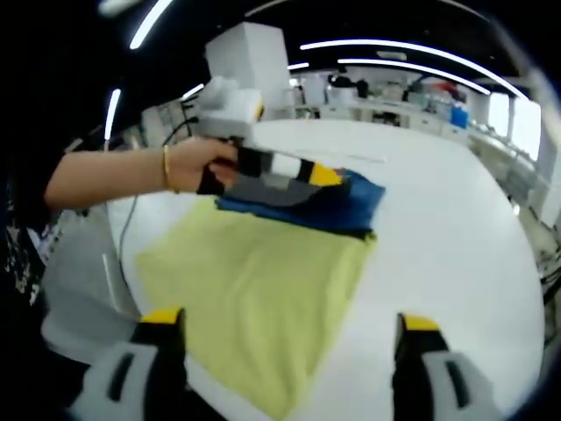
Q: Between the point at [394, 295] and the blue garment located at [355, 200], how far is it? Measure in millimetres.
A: 179mm
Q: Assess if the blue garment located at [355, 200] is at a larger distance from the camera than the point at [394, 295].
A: yes
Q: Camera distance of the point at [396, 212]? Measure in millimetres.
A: 269mm
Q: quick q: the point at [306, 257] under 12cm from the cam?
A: no
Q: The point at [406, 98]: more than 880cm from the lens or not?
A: no
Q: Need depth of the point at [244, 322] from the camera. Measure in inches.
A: 6.8in
